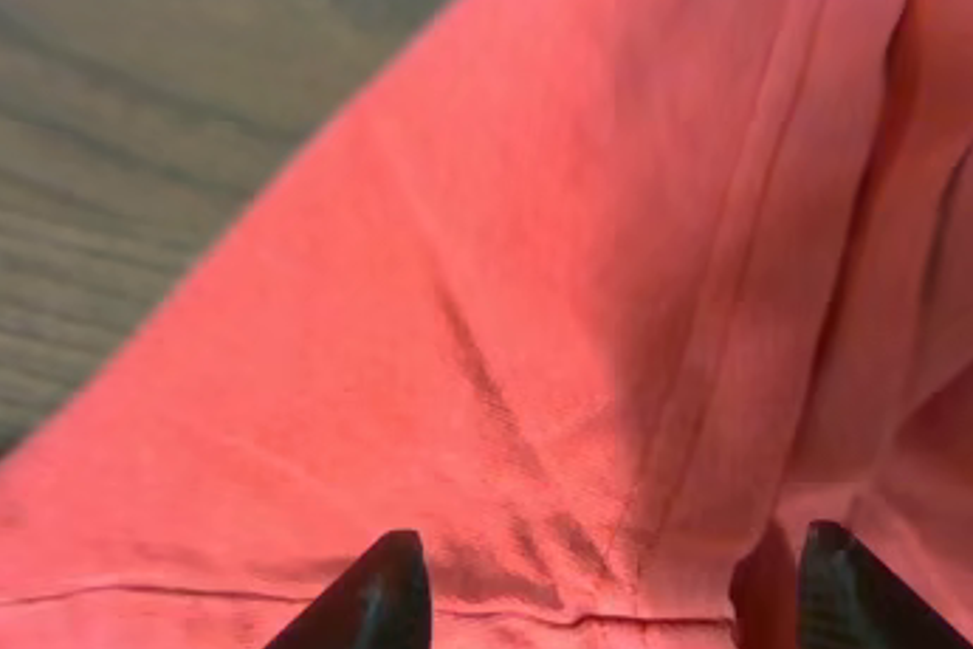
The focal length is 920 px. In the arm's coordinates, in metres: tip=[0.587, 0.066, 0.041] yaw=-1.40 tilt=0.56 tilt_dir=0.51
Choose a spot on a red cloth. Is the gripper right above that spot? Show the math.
Red cloth: at (723, 263)
Going straight down, the gripper lands at: (647, 546)
Gap right in the image: about 0.010 m
Gap up in the image: about 0.038 m
Image right, in the arm's axes = (cos(yaw), sin(yaw)) = (cos(-1.40), sin(-1.40)) = (0.170, -0.985)
Image up, in the arm's axes = (-sin(yaw), cos(yaw)) = (0.985, 0.170)
Move = gap right * image right + gap up * image up = 0.010 * (0.170, -0.985) + 0.038 * (0.985, 0.170) = (0.039, -0.003) m
Goal = tip + move = (0.587, 0.066) + (0.039, -0.003) = (0.626, 0.063) m
Distance to move = sqrt(0.039^2 + (-0.003)^2) = 0.039 m
Lined up (within 0.02 m)? 0.039 >= 0.02, so no
